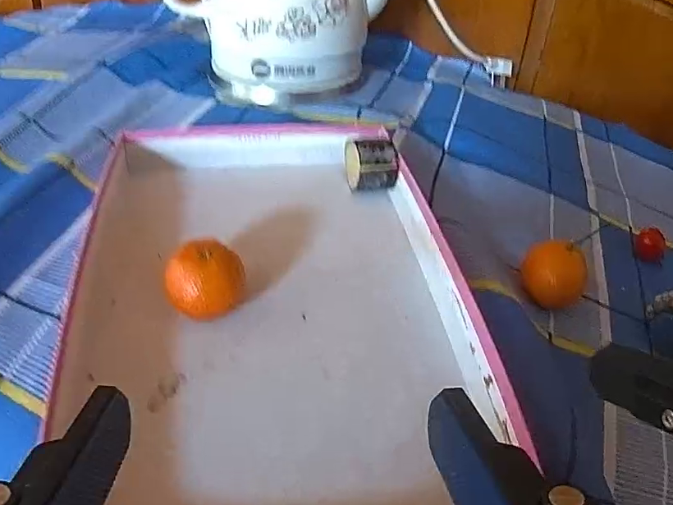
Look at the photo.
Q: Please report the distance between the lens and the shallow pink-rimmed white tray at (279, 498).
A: The depth is 0.18 m.
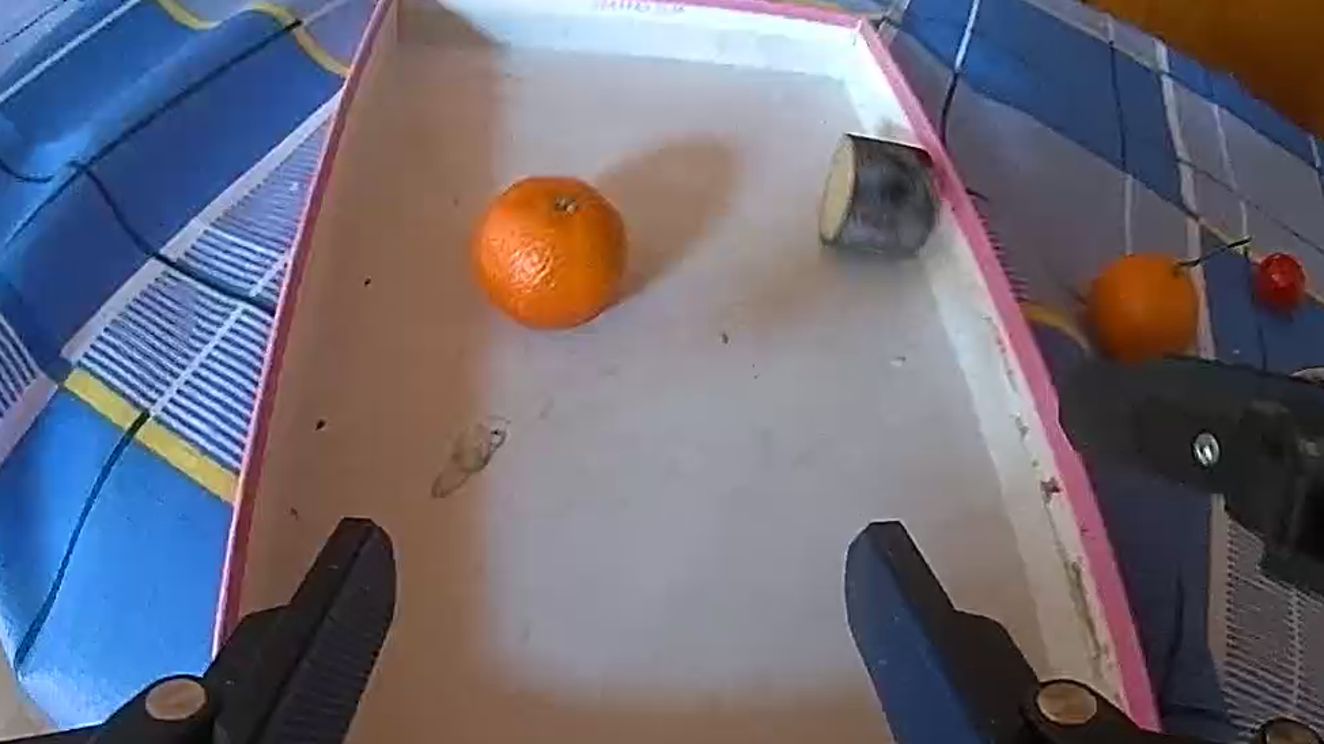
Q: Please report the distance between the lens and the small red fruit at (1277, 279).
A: The depth is 0.28 m.
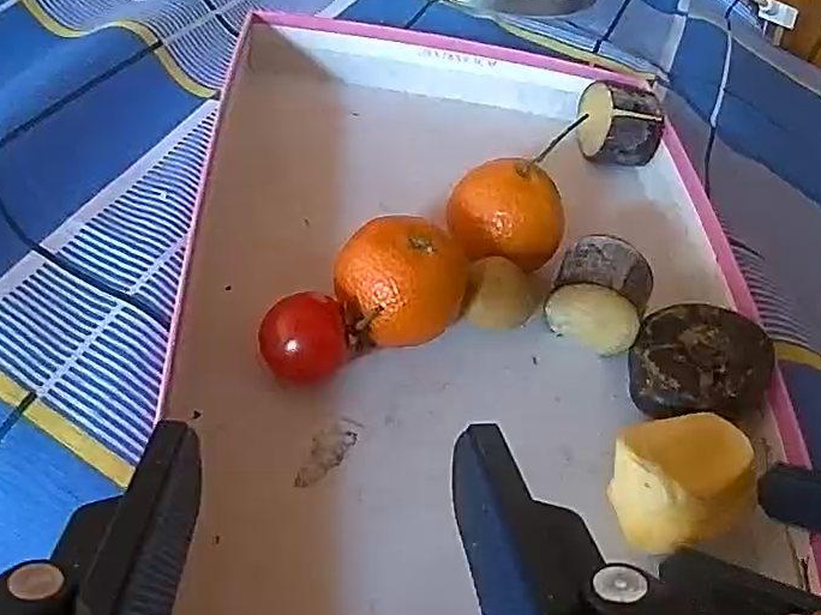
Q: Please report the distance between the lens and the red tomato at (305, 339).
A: The depth is 0.20 m.
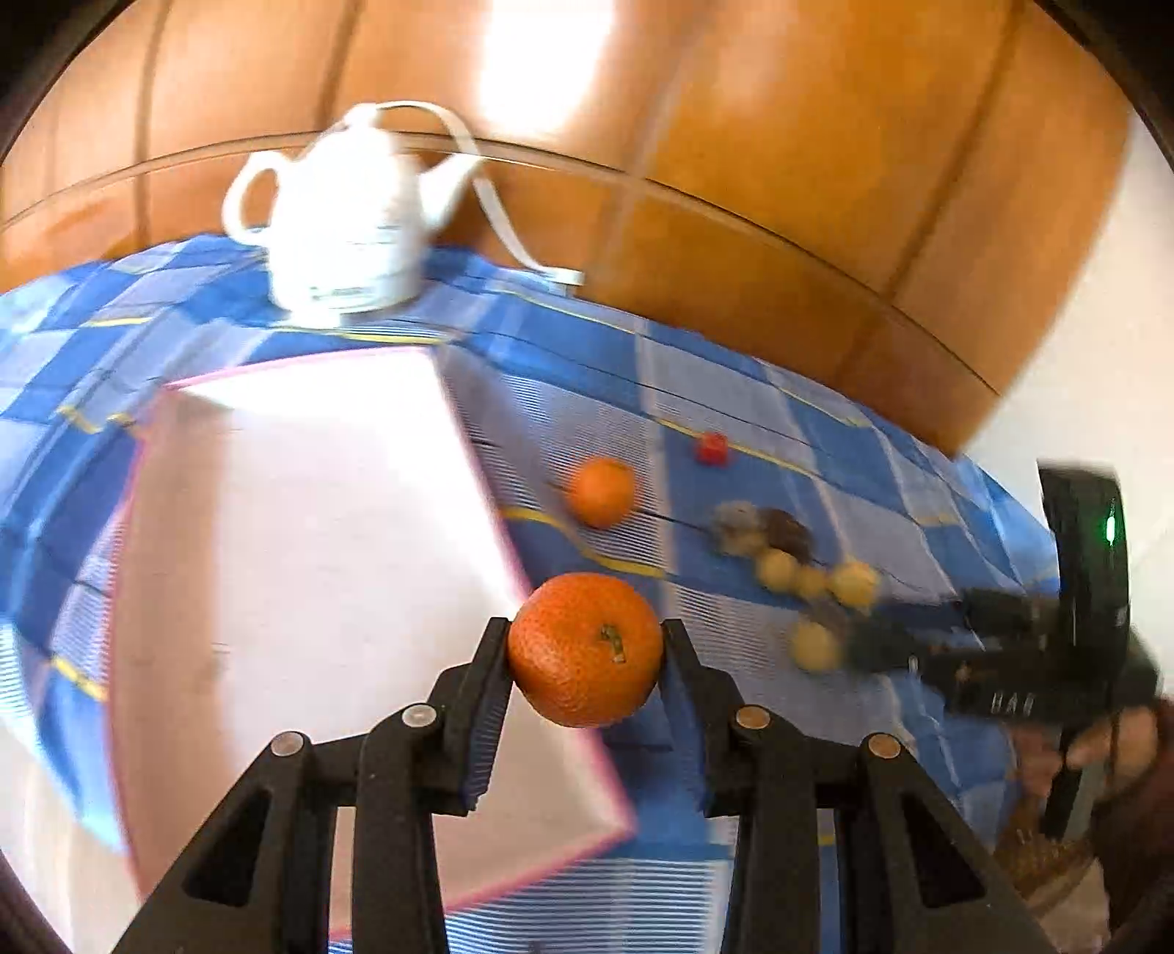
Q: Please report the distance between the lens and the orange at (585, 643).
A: The depth is 0.10 m.
